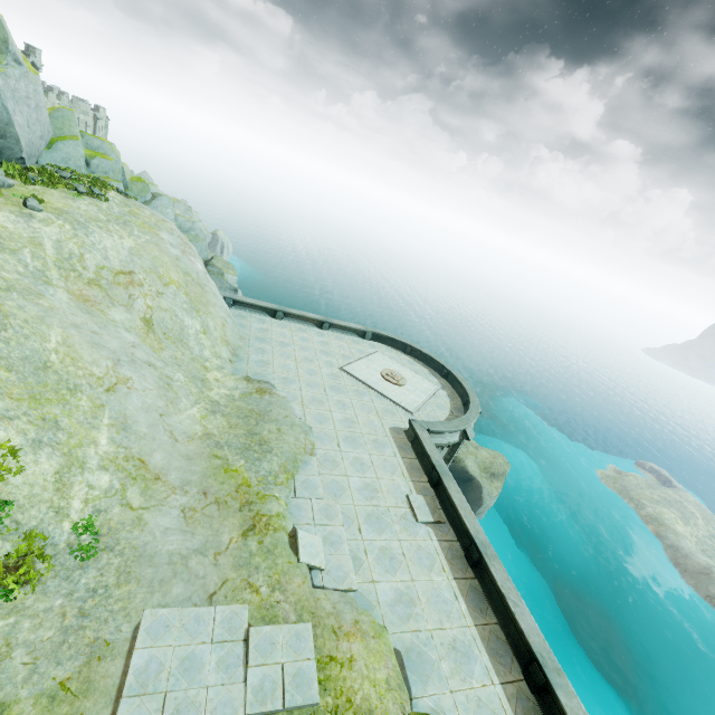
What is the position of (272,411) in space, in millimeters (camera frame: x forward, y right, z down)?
(16688, -3989, 2529)

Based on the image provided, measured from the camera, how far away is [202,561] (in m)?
9.86

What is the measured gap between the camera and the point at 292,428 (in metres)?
16.1

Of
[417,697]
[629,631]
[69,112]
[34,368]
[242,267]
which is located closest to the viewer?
[417,697]

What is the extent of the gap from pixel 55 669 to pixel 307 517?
23.3ft

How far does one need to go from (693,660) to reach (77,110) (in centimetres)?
9844

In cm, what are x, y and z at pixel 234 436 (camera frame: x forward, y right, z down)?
(1440, -497, 317)

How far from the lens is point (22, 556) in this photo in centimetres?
830

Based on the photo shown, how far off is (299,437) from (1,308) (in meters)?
10.7

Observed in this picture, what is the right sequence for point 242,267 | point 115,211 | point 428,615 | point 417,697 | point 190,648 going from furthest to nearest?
point 242,267 > point 115,211 > point 428,615 > point 417,697 > point 190,648

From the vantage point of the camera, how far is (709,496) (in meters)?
70.7

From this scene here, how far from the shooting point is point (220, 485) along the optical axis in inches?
479

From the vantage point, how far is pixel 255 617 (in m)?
9.12

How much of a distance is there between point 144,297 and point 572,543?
141 ft

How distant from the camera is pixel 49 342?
11039 mm

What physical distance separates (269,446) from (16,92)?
1997cm

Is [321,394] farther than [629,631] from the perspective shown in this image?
No

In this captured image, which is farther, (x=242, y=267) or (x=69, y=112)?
(x=242, y=267)

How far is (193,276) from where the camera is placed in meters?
20.6

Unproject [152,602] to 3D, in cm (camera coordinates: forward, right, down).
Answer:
(862, -495, 592)

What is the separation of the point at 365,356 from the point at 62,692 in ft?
70.9

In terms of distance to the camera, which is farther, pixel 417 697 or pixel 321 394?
pixel 321 394

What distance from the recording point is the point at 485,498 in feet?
99.1
